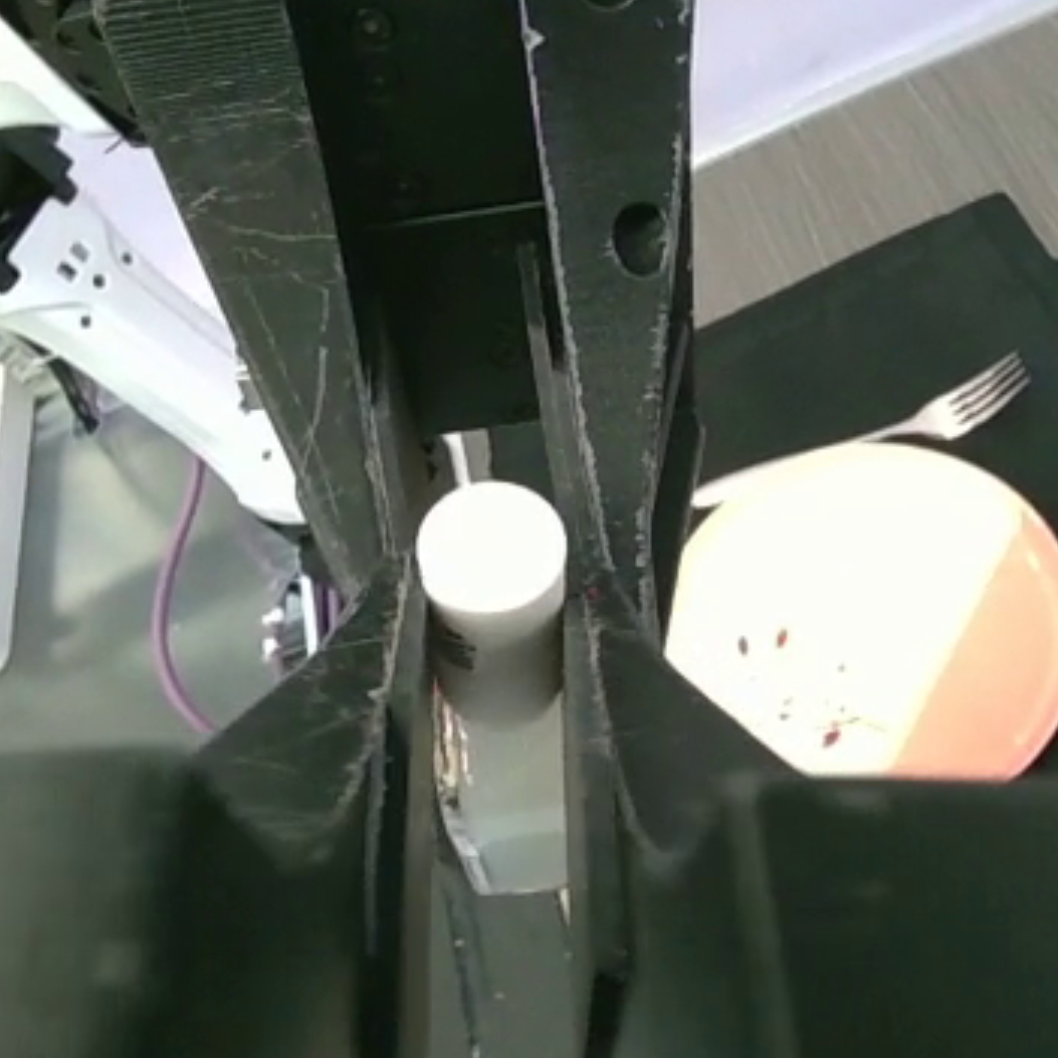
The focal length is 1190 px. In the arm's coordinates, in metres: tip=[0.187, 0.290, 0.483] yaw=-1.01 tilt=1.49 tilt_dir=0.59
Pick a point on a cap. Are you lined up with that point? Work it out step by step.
Cap: pixel (489, 568)
Spot straight below the gripper: (509, 584)
Gap right in the picture: about 0.007 m
Gap up in the picture: about -0.011 m
Picture right, in the arm's axes = (cos(yaw), sin(yaw)) = (cos(-1.01), sin(-1.01)) = (0.532, -0.847)
Picture up, in the arm's axes = (-sin(yaw), cos(yaw)) = (0.847, 0.532)
Move = gap right * picture right + gap up * picture up = 0.007 * (0.532, -0.847) + (-0.011) * (0.847, 0.532) = (-0.006, -0.012) m
Target = tip + move = (0.187, 0.290) + (-0.006, -0.012) = (0.181, 0.278) m
Distance to move = sqrt((-0.006)^2 + (-0.012)^2) = 0.013 m
Lined up (within 0.02 m)? 0.013 < 0.02, so yes
